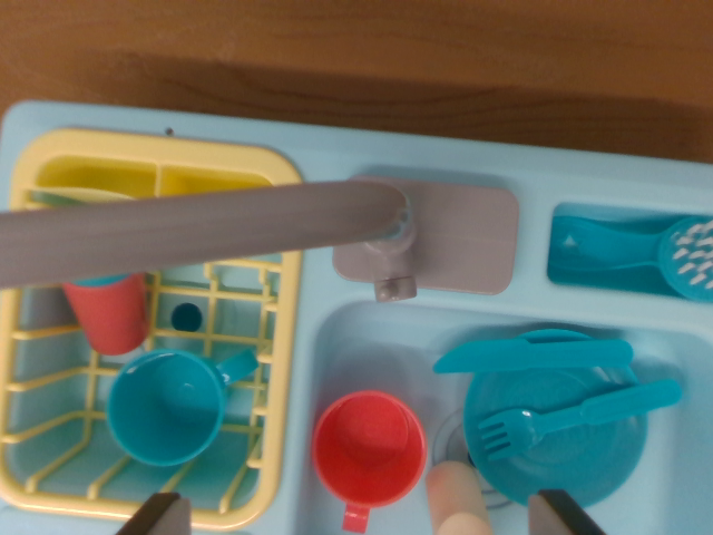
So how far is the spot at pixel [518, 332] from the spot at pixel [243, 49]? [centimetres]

Approximately 24.6 centimetres

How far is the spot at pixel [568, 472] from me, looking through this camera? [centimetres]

Approximately 37.8 centimetres

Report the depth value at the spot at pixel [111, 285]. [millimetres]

Approximately 333 millimetres

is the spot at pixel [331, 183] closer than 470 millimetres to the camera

Yes

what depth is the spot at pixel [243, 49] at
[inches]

Approximately 17.2 inches

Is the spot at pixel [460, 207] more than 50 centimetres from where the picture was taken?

No

